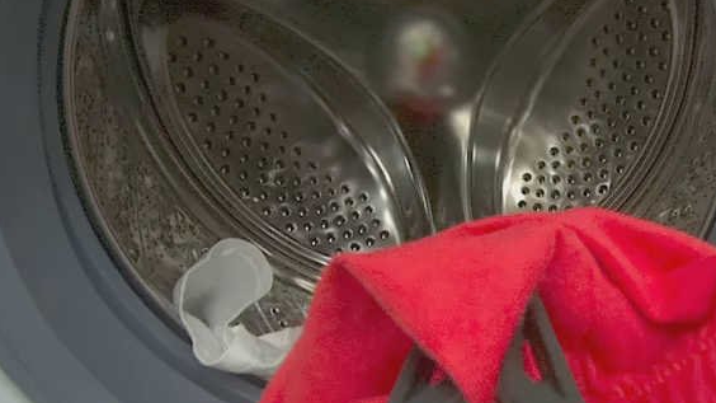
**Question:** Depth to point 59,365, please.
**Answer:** 0.258m.

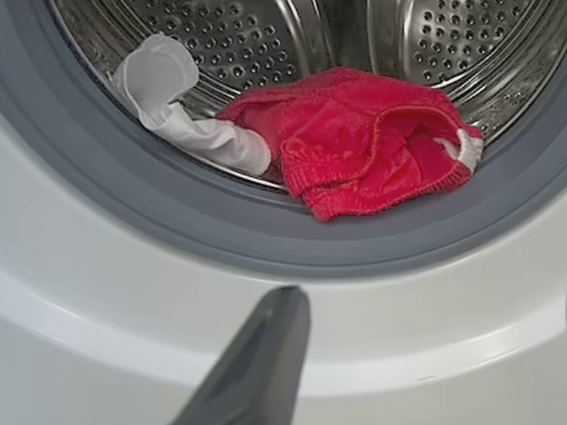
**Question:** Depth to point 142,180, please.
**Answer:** 0.371m.

